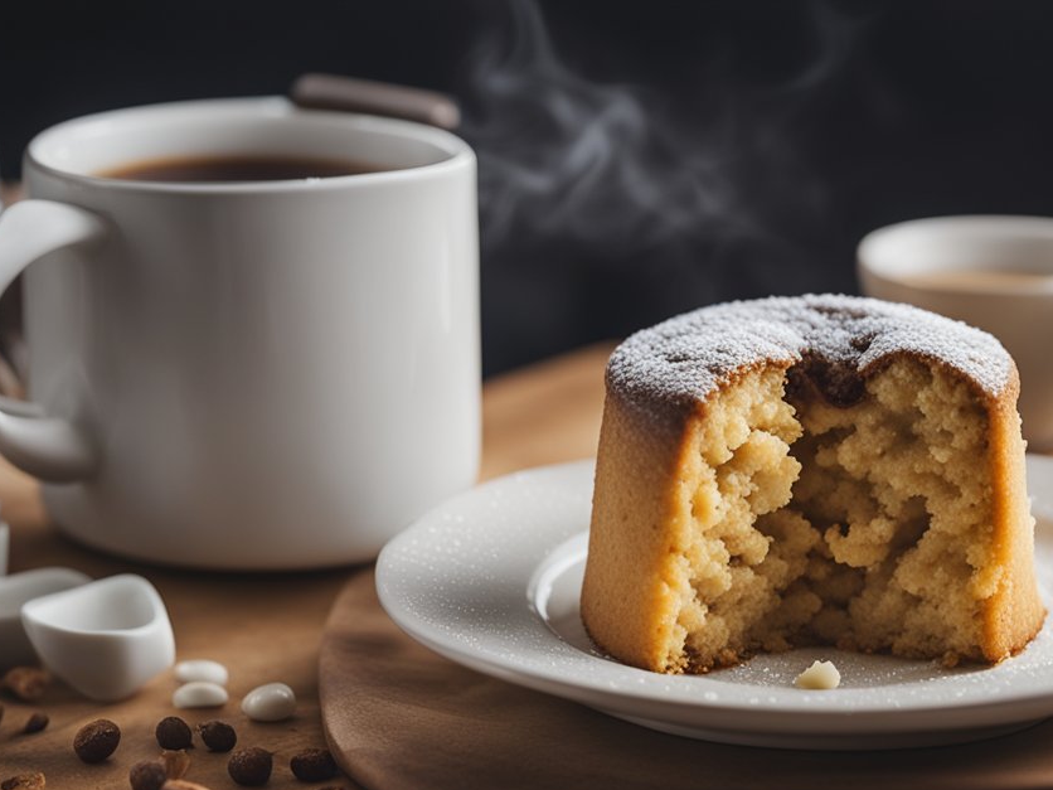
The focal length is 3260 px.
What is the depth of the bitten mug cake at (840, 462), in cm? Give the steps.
Endpoints: (589, 520), (1036, 520)
Physical size ≈ 9.7 cm
Size in pixels = 1036 − 589 = 447 px
Depth = focal length × physical size / size in pixels = 3260 × 9.7 / 447 = 70.7 cm
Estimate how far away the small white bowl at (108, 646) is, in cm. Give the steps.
Endpoints: (40, 661), (170, 620)
Physical size ≈ 3.0 cm
Size in pixels = √((170 − 40)² + (661 − 620)²) = 136 px
Depth = focal length × physical size / size in pixels = 3260 × 3.0 / 136 = 71.9 cm
